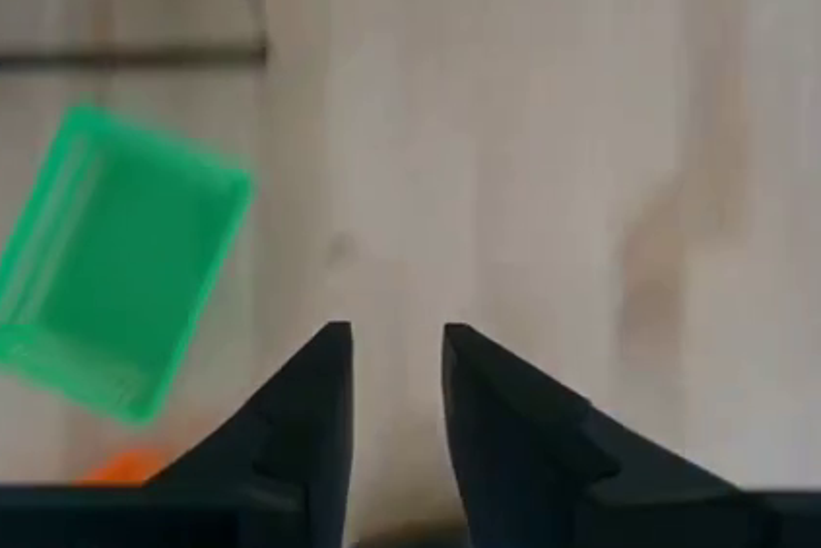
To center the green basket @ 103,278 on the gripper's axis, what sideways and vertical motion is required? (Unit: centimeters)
16.3 to the left, 11.1 down
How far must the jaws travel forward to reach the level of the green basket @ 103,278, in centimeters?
26.8
